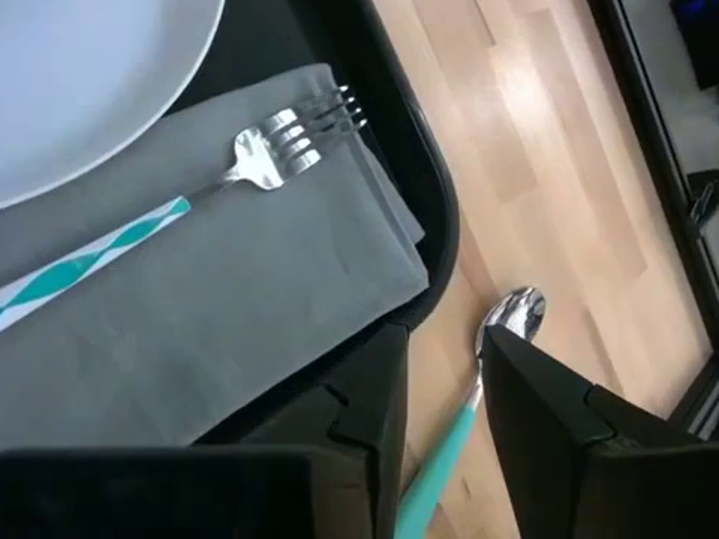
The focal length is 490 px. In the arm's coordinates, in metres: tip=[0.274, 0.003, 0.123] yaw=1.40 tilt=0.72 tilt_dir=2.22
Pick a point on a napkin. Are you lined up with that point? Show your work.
Napkin: at (234, 321)
Spot straight below the gripper: (289, 342)
Offset right in the image ≈ -0.023 m
Offset up in the image ≈ 0.008 m
Image right, in the arm's axes = (cos(yaw), sin(yaw)) = (cos(1.40), sin(1.40)) = (0.170, 0.985)
Image up, in the arm's axes = (-sin(yaw), cos(yaw)) = (-0.985, 0.170)
Move = offset right * image right + offset up * image up = -0.023 * (0.170, 0.985) + 0.008 * (-0.985, 0.170) = (-0.012, -0.021) m
Target = tip + move = (0.274, 0.003) + (-0.012, -0.021) = (0.262, -0.018) m
Distance to move = sqrt((-0.012)^2 + (-0.021)^2) = 0.024 m
Lined up (within 0.02 m)? 0.024 >= 0.02, so no
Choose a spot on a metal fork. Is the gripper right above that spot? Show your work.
Metal fork: at (159, 225)
Spot straight below the gripper: (289, 342)
Offset right in the image ≈ -0.055 m
Offset up in the image ≈ 0.045 m
Image right, in the arm's axes = (cos(yaw), sin(yaw)) = (cos(1.40), sin(1.40)) = (0.170, 0.985)
Image up, in the arm's axes = (-sin(yaw), cos(yaw)) = (-0.985, 0.170)
Move = offset right * image right + offset up * image up = -0.055 * (0.170, 0.985) + 0.045 * (-0.985, 0.170) = (-0.054, -0.047) m
Target = tip + move = (0.274, 0.003) + (-0.054, -0.047) = (0.220, -0.044) m
Distance to move = sqrt((-0.054)^2 + (-0.047)^2) = 0.072 m
Lined up (within 0.02 m)? 0.072 >= 0.02, so no
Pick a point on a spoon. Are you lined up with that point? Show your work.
Spoon: at (519, 310)
Spot straight below the gripper: (289, 342)
Offset right in the image ≈ 0.144 m
Offset up in the image ≈ 0.018 m
Image right, in the arm's axes = (cos(yaw), sin(yaw)) = (cos(1.40), sin(1.40)) = (0.170, 0.985)
Image up, in the arm's axes = (-sin(yaw), cos(yaw)) = (-0.985, 0.170)
Move = offset right * image right + offset up * image up = 0.144 * (0.170, 0.985) + 0.018 * (-0.985, 0.170) = (0.007, 0.145) m
Target = tip + move = (0.274, 0.003) + (0.007, 0.145) = (0.281, 0.148) m
Distance to move = sqrt(0.007^2 + 0.145^2) = 0.145 m
Lined up (within 0.02 m)? 0.145 >= 0.02, so no
